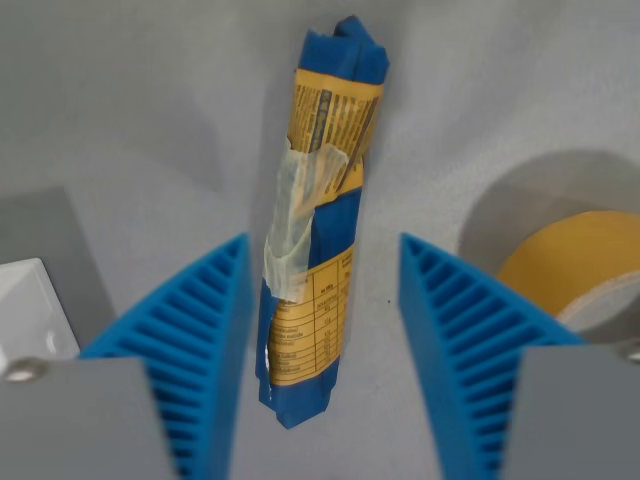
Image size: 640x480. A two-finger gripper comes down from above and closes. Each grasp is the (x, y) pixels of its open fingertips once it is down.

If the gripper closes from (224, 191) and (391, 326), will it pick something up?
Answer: Yes

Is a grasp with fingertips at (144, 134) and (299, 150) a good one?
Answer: No

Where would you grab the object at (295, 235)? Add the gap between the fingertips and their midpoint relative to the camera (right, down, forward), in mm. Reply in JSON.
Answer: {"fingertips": [[240, 227], [383, 242]], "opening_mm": 56, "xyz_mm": [-4, -4, 237]}

